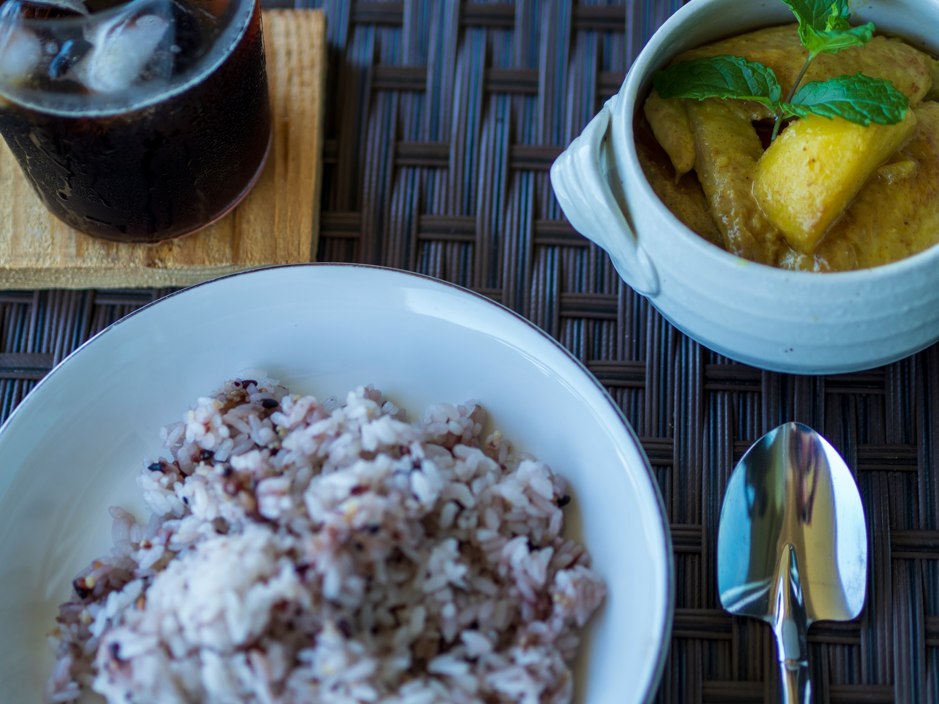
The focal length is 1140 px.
The true length of the green mint leaf seen at x=719, y=80, not its pixel size, is 32 millimetres.
The distance between the camera and the mint sprig seen at x=767, y=91 comes out to 291 millimetres.
Measured along its longest side, the pot handle seen at x=600, y=201 is about 44 millimetres.
The distance from the camera to the pot handle seen at x=600, y=201 is 288 millimetres.
Measured from the camera, the green mint leaf seen at x=719, y=80 is 291 millimetres away.
